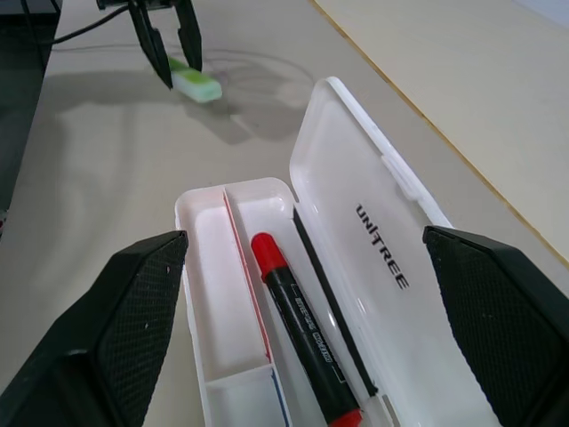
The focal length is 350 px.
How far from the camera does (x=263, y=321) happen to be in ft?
0.717

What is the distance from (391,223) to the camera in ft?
0.576

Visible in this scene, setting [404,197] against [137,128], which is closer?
[404,197]

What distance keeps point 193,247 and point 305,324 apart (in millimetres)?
98

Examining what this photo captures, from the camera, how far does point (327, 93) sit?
0.213 meters

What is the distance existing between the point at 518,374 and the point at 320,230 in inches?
7.38

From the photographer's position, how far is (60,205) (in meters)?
0.269

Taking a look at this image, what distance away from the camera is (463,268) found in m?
0.082

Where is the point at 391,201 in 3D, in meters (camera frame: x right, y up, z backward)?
(0.058, 0.006, -0.173)

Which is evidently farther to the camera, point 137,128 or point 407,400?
point 137,128

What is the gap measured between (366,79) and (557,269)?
27.8 centimetres

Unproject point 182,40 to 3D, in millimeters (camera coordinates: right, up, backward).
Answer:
(-81, 150, -298)

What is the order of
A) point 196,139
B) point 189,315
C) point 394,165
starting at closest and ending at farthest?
1. point 394,165
2. point 189,315
3. point 196,139

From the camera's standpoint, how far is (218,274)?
23.6cm

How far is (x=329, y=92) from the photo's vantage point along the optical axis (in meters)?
0.211

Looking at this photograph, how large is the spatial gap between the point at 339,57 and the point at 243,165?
0.773ft

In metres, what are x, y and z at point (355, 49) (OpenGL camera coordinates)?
(0.106, 0.221, -0.462)

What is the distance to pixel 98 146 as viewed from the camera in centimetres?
31.1

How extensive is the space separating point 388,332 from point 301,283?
66 mm

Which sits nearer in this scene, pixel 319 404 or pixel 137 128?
pixel 319 404

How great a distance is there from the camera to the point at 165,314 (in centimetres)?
8.4

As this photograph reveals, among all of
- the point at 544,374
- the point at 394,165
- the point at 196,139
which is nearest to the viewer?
the point at 544,374

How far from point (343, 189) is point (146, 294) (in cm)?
16.5
